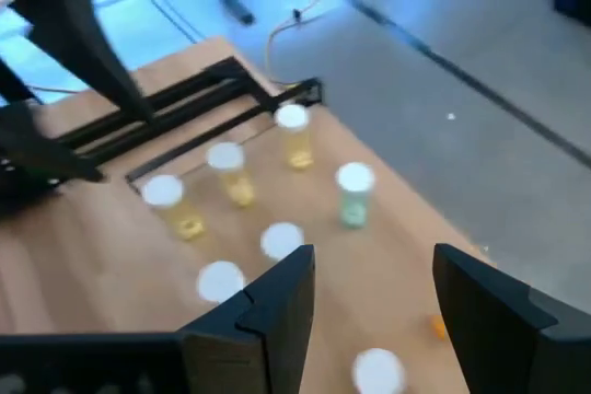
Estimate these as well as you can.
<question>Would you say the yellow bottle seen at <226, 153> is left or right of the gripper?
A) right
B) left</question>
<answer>B</answer>
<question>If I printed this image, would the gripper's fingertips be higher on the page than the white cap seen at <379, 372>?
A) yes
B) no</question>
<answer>A</answer>
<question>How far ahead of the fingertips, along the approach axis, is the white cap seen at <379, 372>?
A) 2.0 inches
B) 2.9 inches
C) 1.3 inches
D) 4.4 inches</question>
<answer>A</answer>
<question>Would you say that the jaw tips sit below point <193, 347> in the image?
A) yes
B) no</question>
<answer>B</answer>
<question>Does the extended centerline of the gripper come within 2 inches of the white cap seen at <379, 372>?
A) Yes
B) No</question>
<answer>B</answer>
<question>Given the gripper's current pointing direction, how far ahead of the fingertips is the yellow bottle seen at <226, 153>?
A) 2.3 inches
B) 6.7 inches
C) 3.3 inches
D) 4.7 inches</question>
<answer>B</answer>
